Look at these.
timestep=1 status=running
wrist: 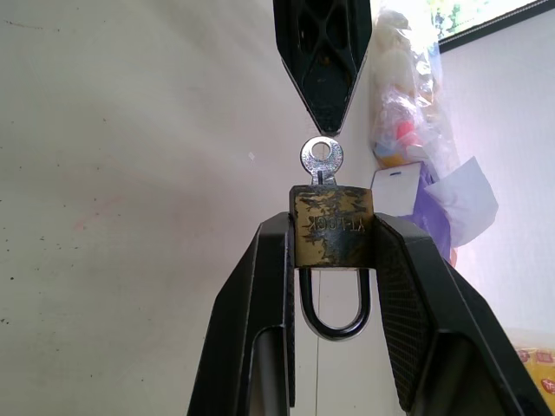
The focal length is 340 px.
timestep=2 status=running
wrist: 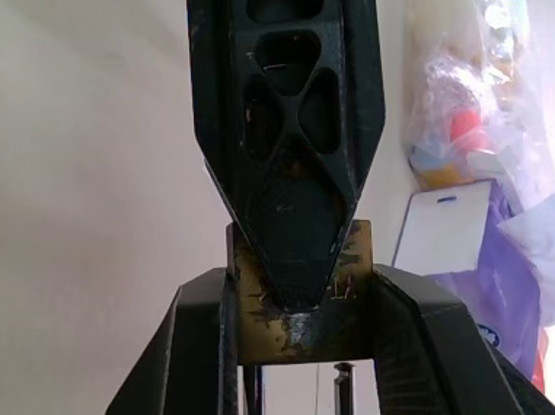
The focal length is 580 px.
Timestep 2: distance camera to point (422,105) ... 431 mm
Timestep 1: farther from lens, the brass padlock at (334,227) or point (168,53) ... Point (168,53)
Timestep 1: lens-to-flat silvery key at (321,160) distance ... 109 mm
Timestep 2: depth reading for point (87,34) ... 195 mm
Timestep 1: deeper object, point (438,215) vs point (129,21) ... Point (438,215)
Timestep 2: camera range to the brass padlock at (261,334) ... 87 mm
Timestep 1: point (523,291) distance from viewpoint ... 556 mm
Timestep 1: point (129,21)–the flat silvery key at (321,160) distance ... 135 mm
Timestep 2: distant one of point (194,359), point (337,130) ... Point (337,130)
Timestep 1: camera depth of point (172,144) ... 182 mm
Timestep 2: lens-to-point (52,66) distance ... 180 mm
